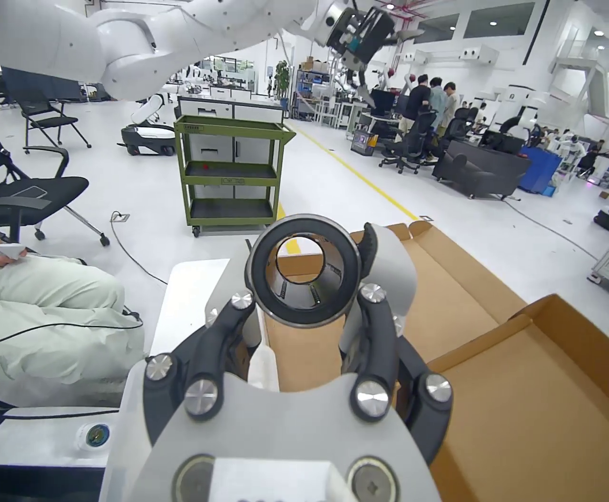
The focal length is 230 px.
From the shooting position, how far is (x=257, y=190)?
184.8cm

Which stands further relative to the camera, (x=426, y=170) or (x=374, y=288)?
(x=426, y=170)

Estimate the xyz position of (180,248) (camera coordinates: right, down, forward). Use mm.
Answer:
(-772, 47, 1501)

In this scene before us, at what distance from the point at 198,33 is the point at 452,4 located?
7.357m

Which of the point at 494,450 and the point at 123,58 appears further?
the point at 123,58

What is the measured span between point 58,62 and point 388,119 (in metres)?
4.224

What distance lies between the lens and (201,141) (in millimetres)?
1545

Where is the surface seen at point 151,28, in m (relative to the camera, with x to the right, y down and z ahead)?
(-0.226, -0.332, 0.327)

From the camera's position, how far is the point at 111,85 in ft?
1.114

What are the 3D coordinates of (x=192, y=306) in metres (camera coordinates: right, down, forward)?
(-0.228, 0.143, 0.495)

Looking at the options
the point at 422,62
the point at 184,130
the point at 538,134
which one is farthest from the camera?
the point at 422,62

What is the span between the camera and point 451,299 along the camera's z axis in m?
0.438

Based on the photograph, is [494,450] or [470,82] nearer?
[494,450]

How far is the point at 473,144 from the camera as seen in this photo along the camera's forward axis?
9.132ft

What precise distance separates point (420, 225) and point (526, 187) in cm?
423.6

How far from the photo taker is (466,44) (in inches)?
176.71

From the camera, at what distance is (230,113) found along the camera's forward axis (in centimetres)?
141.0

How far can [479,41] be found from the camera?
4.278 metres

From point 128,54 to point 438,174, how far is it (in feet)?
12.287

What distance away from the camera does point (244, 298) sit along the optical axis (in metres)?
0.091

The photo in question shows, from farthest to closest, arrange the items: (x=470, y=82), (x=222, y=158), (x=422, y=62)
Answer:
(x=422, y=62)
(x=470, y=82)
(x=222, y=158)

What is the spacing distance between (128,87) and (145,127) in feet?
9.320

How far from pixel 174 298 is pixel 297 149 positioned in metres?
3.609
